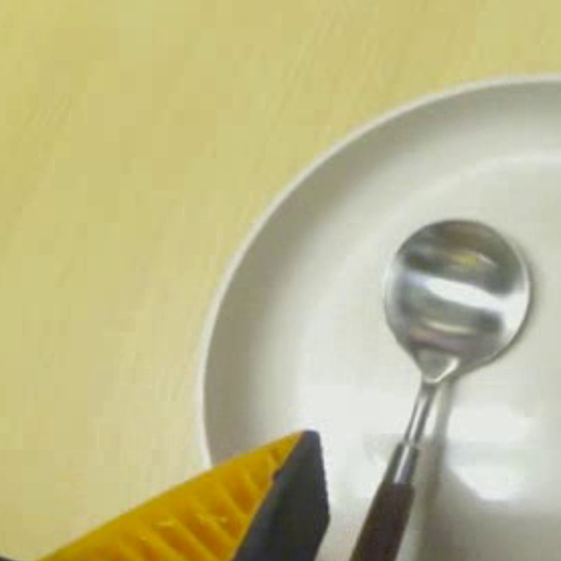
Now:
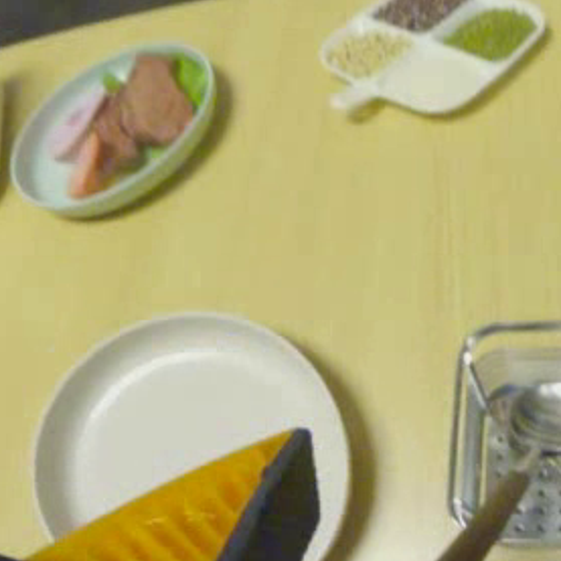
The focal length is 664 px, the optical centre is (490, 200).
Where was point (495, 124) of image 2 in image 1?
out of view
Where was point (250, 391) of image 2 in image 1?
out of view
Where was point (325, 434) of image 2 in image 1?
out of view
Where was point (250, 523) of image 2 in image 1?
on the gripper
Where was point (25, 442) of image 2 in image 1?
[166, 255]
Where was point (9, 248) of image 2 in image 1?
out of view
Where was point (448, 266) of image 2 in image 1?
out of view
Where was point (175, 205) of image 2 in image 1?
out of view
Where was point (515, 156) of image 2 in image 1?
out of view
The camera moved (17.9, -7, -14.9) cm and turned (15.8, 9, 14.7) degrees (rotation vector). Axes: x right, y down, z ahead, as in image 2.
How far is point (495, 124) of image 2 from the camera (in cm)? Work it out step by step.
Same point in image 1: out of view, so can't triangulate
Estimated depth ≈ 49.6 cm
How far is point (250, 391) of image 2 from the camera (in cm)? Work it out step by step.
Same point in image 1: out of view, so can't triangulate
Estimated depth ≈ 35.8 cm
